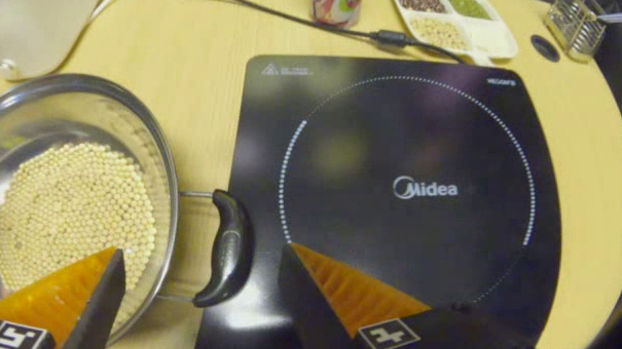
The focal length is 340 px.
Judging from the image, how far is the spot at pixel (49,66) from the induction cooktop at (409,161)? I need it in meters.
0.419 meters

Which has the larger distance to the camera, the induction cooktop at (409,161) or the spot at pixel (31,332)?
the induction cooktop at (409,161)

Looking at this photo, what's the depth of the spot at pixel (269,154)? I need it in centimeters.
24.0 centimeters

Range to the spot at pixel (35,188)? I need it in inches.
8.8 inches

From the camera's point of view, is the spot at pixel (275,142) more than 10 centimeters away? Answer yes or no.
yes

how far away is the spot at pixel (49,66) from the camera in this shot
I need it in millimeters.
298 millimeters

